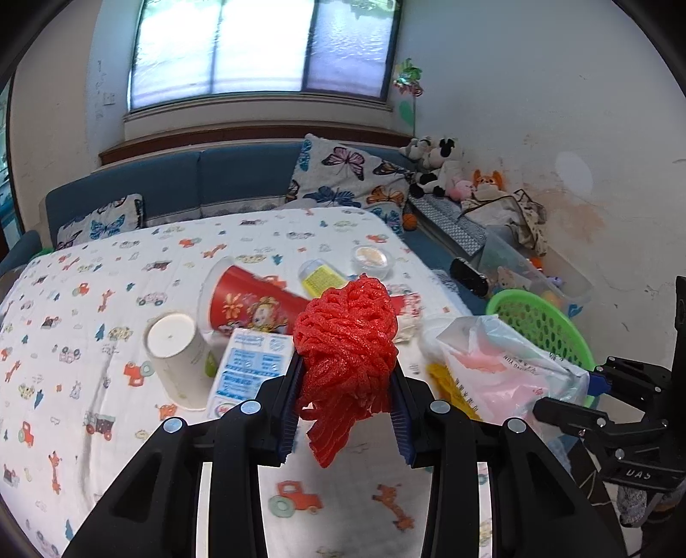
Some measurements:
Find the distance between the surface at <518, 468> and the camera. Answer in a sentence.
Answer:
I'd estimate 4.5 cm.
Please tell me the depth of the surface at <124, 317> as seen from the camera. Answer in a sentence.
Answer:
I'd estimate 27.7 cm.
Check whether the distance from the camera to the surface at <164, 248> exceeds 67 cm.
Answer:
No
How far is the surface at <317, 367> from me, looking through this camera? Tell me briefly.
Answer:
Looks like 10.0 cm.
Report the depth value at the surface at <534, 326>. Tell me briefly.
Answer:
Close to 44.1 cm.
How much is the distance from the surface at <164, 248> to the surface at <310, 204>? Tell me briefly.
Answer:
About 77.8 cm.
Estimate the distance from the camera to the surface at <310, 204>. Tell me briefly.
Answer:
Depth: 110.4 cm.
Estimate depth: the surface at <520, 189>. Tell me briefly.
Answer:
Approximately 91.3 cm.
